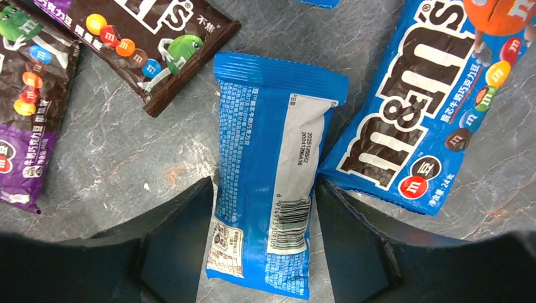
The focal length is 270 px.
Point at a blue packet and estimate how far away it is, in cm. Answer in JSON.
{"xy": [282, 95], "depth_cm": 12.5}
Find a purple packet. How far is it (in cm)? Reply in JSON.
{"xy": [40, 52], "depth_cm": 13.2}
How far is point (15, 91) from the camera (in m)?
0.136
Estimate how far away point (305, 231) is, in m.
0.142
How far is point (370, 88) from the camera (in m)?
0.127
